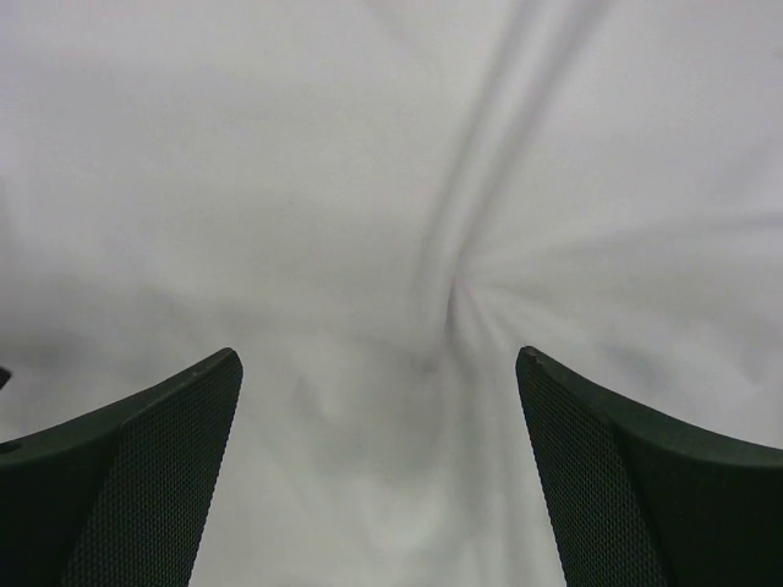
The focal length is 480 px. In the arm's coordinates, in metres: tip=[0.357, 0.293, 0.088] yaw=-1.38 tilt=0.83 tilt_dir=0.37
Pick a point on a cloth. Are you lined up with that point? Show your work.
Cloth: at (306, 159)
Going straight down, the gripper lands at: (412, 330)
Error right in the picture ≈ -0.049 m
Error up in the picture ≈ 0.080 m
Picture right, in the arm's axes = (cos(yaw), sin(yaw)) = (cos(-1.38), sin(-1.38)) = (0.190, -0.982)
Picture up, in the arm's axes = (-sin(yaw), cos(yaw)) = (0.982, 0.190)
Move = error right × picture right + error up × picture up = -0.049 × (0.190, -0.982) + 0.080 × (0.982, 0.190) = (0.069, 0.063) m
Goal = tip + move = (0.357, 0.293) + (0.069, 0.063) = (0.426, 0.356) m
Length of the move = √(0.069² + 0.063²) = 0.093 m
Lined up (within 0.02 m)? 0.093 ≥ 0.02, so no
